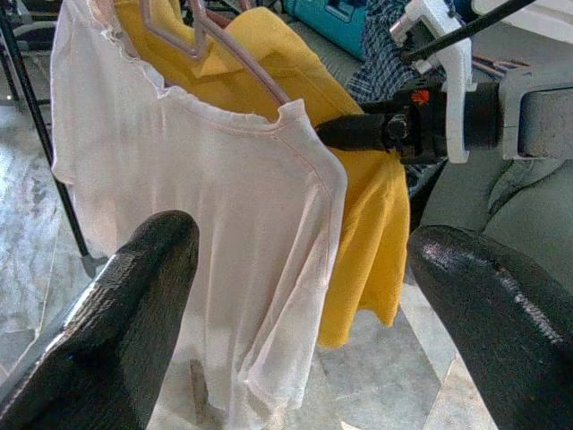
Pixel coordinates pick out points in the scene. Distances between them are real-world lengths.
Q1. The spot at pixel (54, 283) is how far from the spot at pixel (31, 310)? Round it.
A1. 3 in

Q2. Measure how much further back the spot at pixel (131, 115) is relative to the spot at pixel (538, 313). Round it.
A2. 12 in

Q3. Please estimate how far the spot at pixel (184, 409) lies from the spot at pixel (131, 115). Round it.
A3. 25 in

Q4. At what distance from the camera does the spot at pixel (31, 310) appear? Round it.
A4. 32 in

